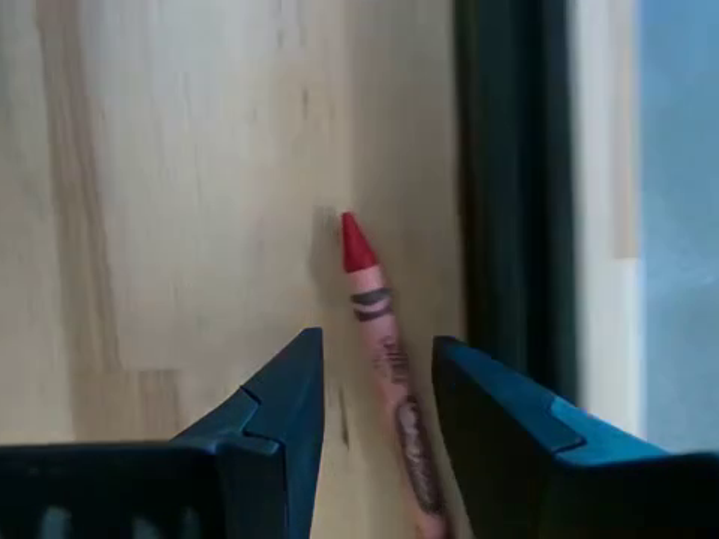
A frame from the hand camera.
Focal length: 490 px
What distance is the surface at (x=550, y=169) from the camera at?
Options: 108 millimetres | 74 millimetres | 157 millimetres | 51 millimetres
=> 108 millimetres
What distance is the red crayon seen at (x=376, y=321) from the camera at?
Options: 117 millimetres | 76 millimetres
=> 117 millimetres
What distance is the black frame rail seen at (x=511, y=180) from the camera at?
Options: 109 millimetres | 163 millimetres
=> 109 millimetres
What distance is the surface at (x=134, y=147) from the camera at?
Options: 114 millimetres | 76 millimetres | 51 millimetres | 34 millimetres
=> 114 millimetres
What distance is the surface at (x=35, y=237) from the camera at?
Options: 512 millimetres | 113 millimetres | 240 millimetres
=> 113 millimetres
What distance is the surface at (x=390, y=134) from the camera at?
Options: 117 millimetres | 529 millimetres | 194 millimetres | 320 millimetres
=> 117 millimetres
